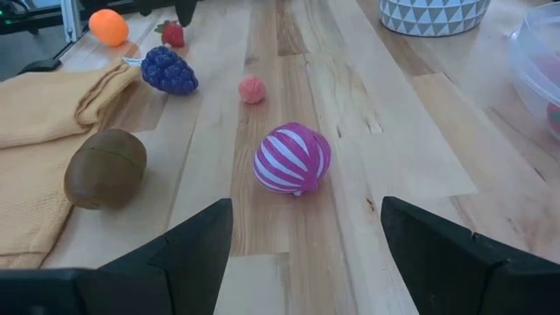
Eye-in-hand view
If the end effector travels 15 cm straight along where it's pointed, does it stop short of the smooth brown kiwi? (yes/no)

no

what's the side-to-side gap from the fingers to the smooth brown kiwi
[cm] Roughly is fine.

14 cm left

